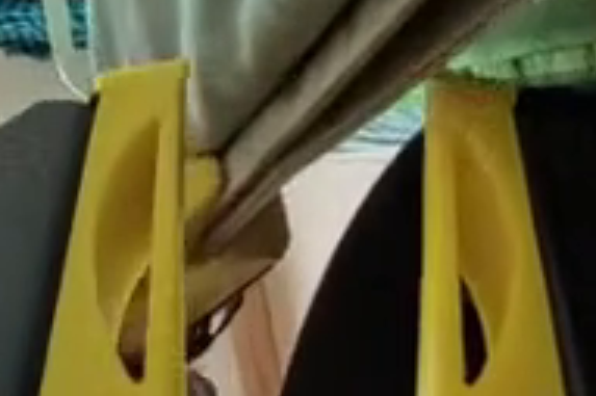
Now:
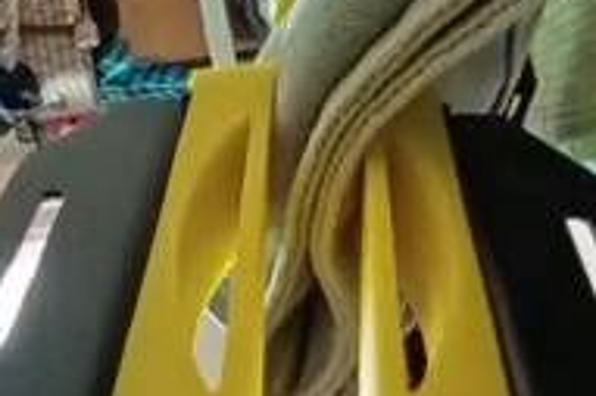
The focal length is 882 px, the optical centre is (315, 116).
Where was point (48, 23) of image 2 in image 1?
out of view
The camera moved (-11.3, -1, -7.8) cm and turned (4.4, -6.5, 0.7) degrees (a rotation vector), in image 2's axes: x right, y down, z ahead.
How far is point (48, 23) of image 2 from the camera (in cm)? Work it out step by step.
Same point in image 1: out of view, so can't triangulate
Estimated depth ≈ 320.5 cm
